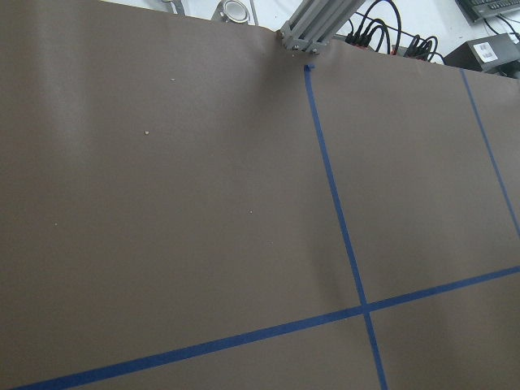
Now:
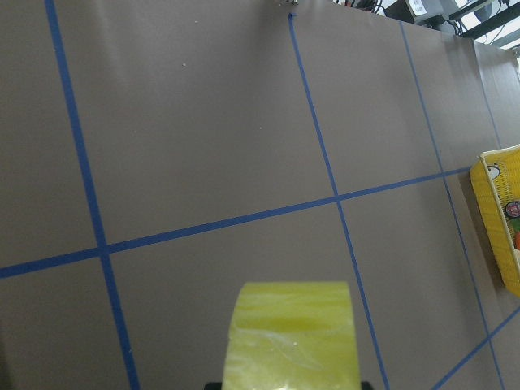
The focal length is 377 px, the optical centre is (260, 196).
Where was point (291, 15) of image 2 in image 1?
[308, 68]
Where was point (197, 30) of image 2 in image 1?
[171, 90]
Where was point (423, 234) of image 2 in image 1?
[501, 356]
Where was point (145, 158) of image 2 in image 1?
[65, 263]
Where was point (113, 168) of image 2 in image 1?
[12, 279]
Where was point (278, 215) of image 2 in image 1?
[268, 339]
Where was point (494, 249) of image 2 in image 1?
out of view
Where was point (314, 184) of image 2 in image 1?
[329, 288]
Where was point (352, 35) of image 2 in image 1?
[394, 88]
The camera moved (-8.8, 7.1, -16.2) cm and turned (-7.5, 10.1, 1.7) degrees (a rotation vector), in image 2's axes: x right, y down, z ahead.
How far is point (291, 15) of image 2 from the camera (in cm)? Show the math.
In image 1: (308, 68)
Lens distortion: small
Corrected for the turn = (308, 68) rotated by (7.5, -10.1, -1.7) degrees = (237, 11)
Disparity in x = 237 - 291 = -54 px
Pixels from centre = 237 - 260 = -23 px
Depth = (focal length · move right - pixels from centre · move ahead) / disparity = (377 · (-8.8) - (-23) · (-16.2)) / (-54) = (-3317.6 - 372.6) / (-54) = -3690.2 / (-54) = 68.3 cm
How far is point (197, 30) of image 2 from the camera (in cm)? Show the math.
In image 1: (171, 90)
Lens distortion: small
Corrected for the turn = (171, 90) rotated by (7.5, -10.1, -1.7) degrees = (86, 30)
Disparity in x = 86 - 197 = -111 px
Pixels from centre = 86 - 260 = -174 px
Depth = (focal length · move right - pixels from centre · move ahead) / disparity = (377 · (-8.8) - (-174) · (-16.2)) / (-111) = (-3317.6 - 2818.8) / (-111) = -6136.4 / (-111) = 55.3 cm
